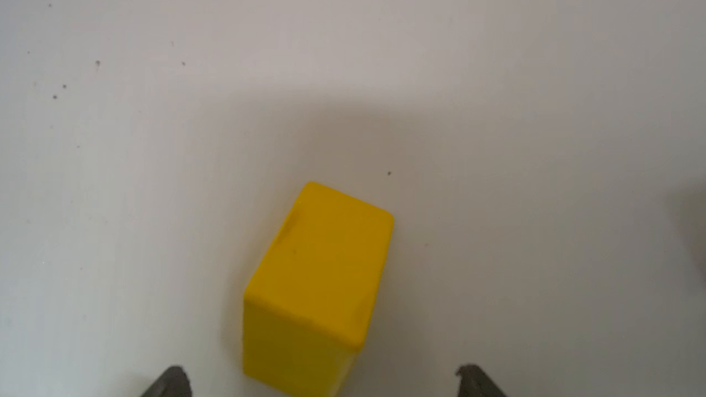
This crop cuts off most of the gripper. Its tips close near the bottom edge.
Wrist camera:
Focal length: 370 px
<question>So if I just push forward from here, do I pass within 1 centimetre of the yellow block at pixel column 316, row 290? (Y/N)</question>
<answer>N</answer>
